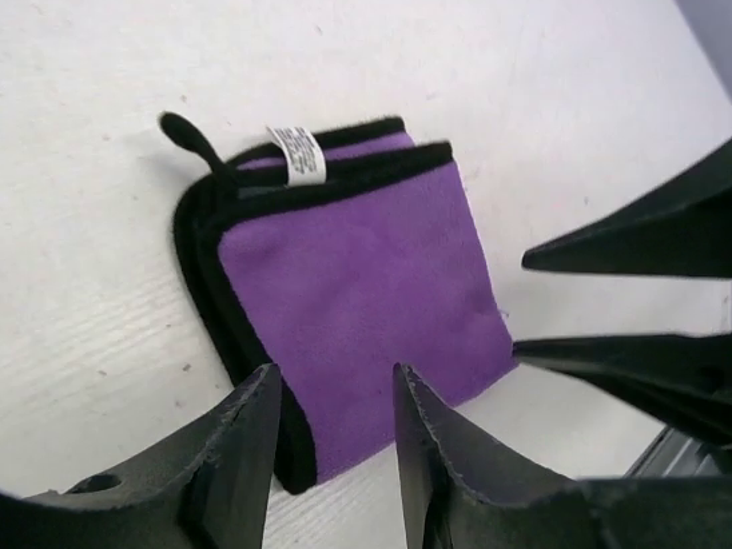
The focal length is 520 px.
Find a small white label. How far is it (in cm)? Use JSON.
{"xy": [306, 160], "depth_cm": 25.2}
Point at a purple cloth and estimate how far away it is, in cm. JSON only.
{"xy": [353, 287], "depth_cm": 25.7}
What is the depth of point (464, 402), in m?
0.284
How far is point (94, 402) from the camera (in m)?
0.205
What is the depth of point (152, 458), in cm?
8.2
